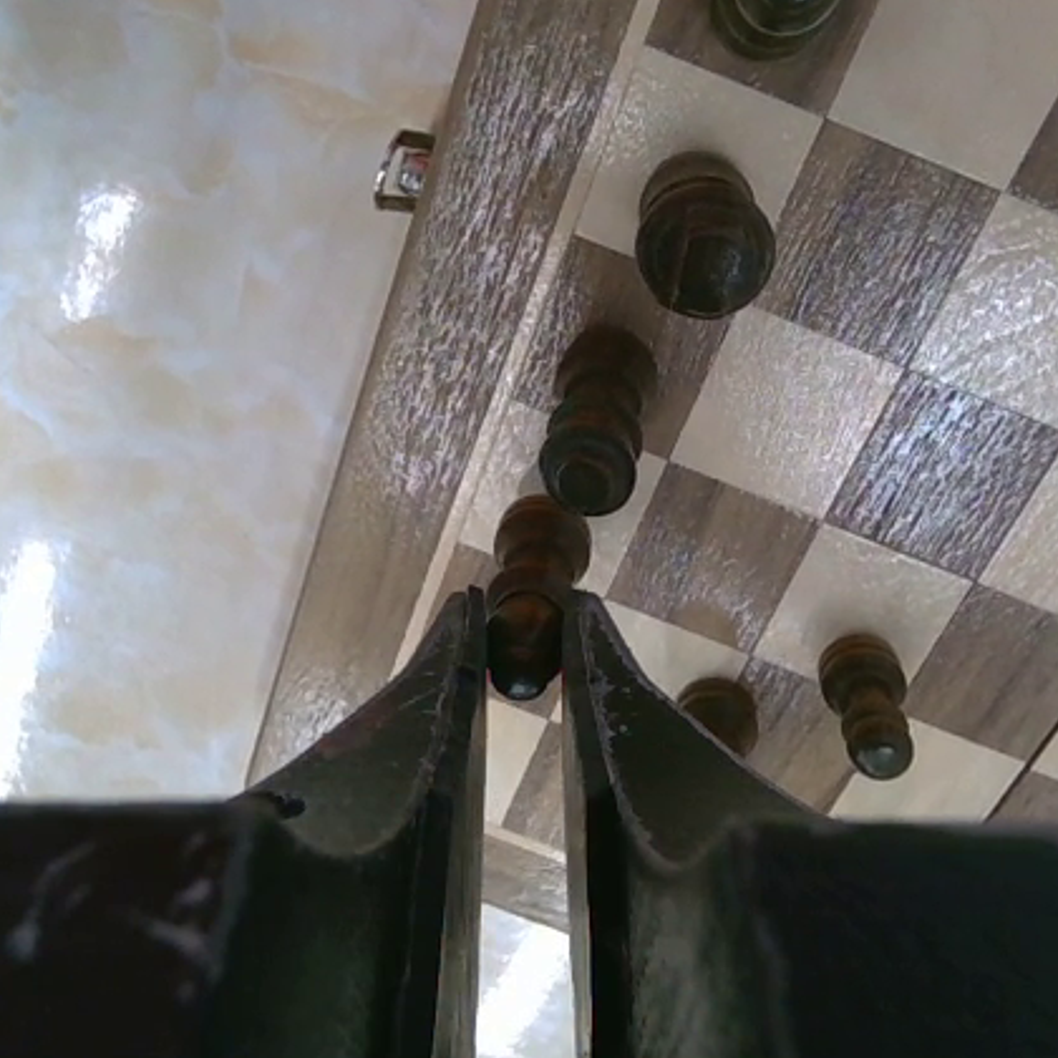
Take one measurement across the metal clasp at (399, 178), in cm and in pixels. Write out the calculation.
True size ≈ 1.4 cm
Opposite edges: (392, 209), (412, 129)
Apparent size = √((412 − 392)² + (209 − 129)²) = 82 px
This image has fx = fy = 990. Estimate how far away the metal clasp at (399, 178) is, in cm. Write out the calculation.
Depth = focal length × true size / apparent size = 990 × 1.4 / 82 = 16.9 cm
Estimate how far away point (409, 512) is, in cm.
18.6
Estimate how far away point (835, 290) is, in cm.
16.0
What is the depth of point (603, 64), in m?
0.152
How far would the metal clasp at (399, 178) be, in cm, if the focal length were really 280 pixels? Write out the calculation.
Depth = focal length × true size / apparent size = 280 × 1.4 / 82 = 4.8 cm
